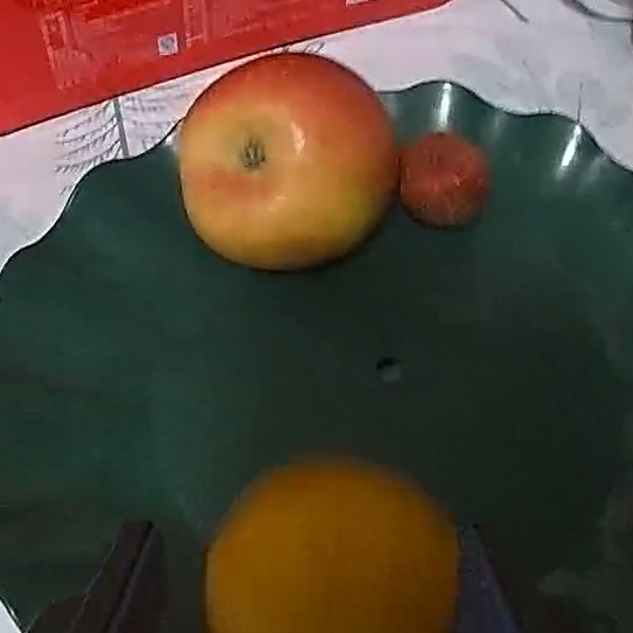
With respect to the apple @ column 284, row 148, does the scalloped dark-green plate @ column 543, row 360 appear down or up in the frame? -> down
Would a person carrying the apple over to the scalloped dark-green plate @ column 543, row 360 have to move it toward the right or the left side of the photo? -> right
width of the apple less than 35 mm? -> No
